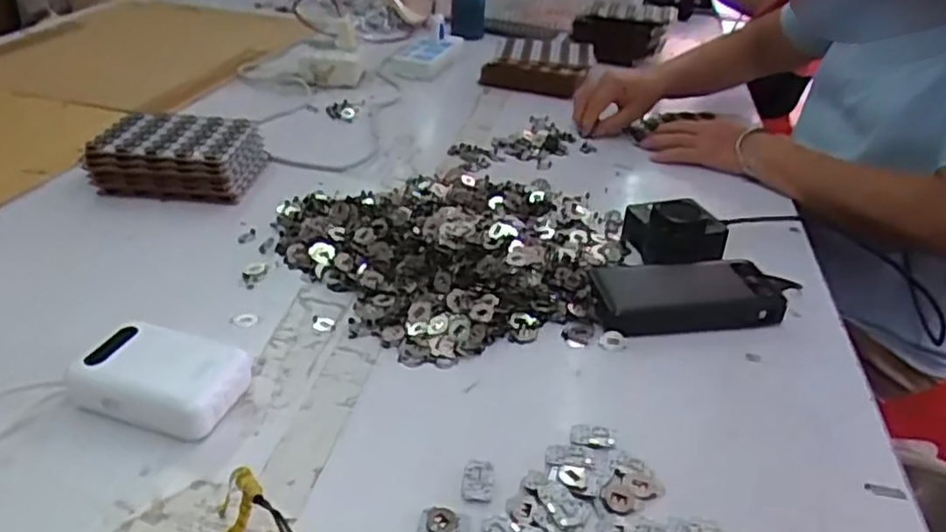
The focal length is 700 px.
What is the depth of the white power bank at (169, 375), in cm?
47.6
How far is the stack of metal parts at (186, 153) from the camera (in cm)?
76.1
